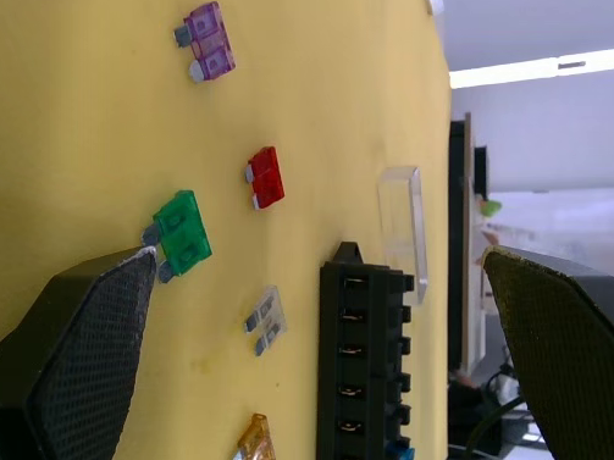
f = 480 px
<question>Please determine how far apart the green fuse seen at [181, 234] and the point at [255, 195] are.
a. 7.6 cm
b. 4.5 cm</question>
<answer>b</answer>
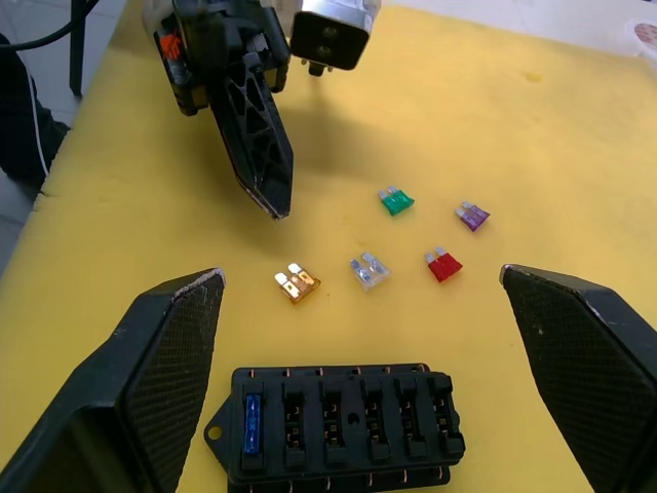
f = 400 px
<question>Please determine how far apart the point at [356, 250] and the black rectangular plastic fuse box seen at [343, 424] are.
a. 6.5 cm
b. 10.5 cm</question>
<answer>b</answer>
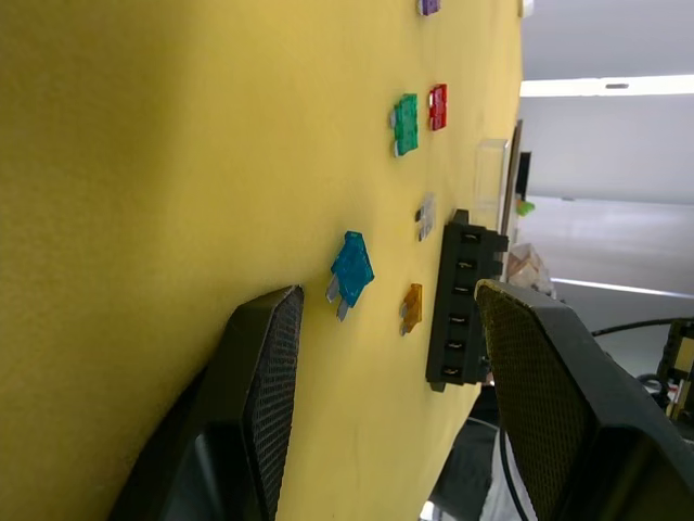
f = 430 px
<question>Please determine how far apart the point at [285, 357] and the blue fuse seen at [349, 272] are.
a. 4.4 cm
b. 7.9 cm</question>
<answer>a</answer>
